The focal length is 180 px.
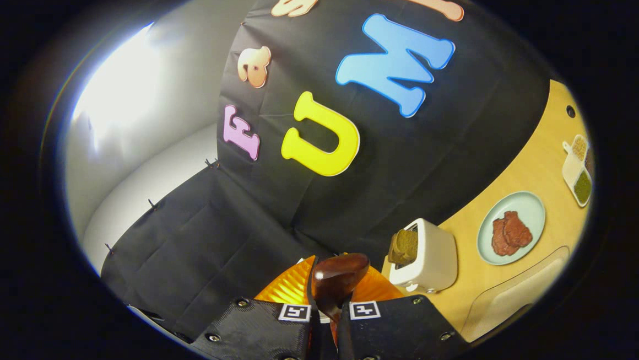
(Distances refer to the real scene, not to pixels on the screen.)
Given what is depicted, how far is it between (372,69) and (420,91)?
0.162 m

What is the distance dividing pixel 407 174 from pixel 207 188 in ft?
3.834

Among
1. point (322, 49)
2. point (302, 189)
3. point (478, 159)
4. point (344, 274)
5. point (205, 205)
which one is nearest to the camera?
point (344, 274)

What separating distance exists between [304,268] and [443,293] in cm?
48.8

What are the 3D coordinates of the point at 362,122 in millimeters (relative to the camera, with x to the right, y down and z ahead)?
(138, -212, 533)

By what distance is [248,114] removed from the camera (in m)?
0.763

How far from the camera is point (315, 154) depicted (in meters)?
0.675

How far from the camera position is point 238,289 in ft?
2.986

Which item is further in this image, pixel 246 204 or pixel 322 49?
pixel 246 204

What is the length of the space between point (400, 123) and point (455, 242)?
462 mm

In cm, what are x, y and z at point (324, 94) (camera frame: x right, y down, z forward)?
(1.3, -33.3, 54.6)

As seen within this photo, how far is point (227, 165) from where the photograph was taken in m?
0.983

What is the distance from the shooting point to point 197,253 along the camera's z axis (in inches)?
38.38

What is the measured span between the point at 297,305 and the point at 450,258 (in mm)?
473

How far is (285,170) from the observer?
78.2cm

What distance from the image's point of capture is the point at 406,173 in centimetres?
53.9

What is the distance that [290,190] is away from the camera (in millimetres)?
815

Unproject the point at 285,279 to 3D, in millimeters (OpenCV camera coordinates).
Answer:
(-23, 73, 98)

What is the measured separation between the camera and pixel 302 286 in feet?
0.295

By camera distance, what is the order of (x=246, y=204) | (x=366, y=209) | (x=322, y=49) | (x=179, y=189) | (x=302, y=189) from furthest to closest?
(x=179, y=189), (x=246, y=204), (x=302, y=189), (x=366, y=209), (x=322, y=49)

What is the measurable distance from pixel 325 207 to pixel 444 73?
731 mm

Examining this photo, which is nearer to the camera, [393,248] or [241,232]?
[393,248]
